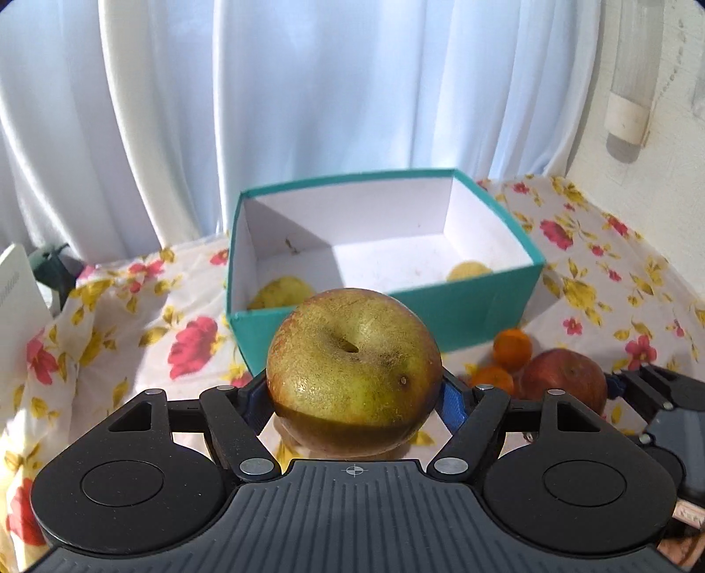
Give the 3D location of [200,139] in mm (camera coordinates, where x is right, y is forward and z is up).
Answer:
(-208, 382, 207)

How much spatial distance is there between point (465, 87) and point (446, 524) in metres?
0.566

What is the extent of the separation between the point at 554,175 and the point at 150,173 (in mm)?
804

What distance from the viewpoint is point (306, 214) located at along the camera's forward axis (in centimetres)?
42.0

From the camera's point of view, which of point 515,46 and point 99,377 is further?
point 515,46

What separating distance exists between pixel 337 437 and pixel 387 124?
482 millimetres

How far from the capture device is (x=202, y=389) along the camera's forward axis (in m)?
0.306

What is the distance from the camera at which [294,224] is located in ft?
1.398

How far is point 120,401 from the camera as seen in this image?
0.287 m

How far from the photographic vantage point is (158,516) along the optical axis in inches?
1.59

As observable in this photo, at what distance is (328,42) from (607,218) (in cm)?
63.7

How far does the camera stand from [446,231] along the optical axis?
0.479 m

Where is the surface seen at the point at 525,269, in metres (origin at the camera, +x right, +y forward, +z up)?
(0.158, 0.271, 0.019)

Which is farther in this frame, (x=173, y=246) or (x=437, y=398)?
(x=173, y=246)

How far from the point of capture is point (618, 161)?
489mm

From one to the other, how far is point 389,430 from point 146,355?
0.348 m

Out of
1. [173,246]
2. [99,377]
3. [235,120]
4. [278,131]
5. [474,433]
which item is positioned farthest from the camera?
[173,246]

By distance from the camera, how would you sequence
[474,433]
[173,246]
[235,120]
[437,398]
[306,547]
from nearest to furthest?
1. [306,547]
2. [474,433]
3. [437,398]
4. [235,120]
5. [173,246]

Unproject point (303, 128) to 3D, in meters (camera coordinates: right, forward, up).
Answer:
(-0.070, 0.426, 0.231)

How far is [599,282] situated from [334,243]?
0.421 metres

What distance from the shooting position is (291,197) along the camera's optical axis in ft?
1.304

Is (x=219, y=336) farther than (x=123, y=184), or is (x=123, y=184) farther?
(x=123, y=184)

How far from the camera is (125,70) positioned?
243mm
